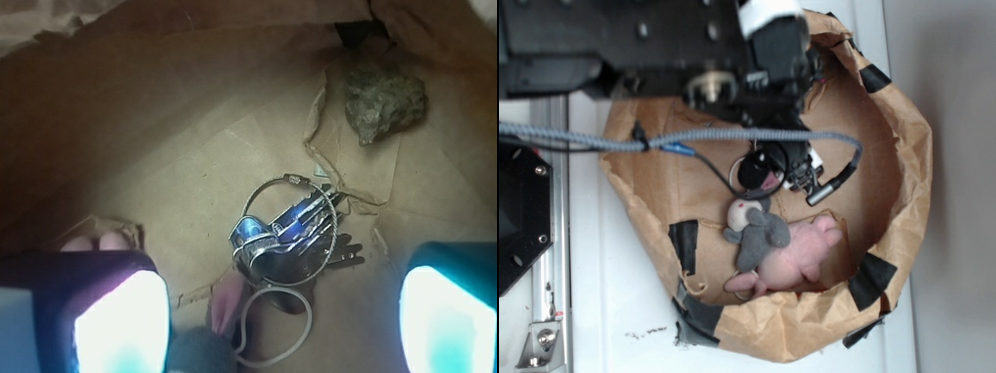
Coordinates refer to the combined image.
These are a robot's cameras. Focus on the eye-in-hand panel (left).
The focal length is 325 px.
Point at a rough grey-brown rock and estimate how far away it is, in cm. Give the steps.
Pixel: (385, 102)
Opposite edges: (345, 113), (419, 79)
Size in pixels = sqrt((419 - 345)^2 + (113 - 79)^2) = 81 px
True size: about 3.4 cm
Depth = focal length * true size / size in pixels = 325 * 3.4 / 81 = 13.6 cm
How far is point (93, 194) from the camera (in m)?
0.159
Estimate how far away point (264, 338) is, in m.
0.143
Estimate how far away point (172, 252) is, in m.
0.154
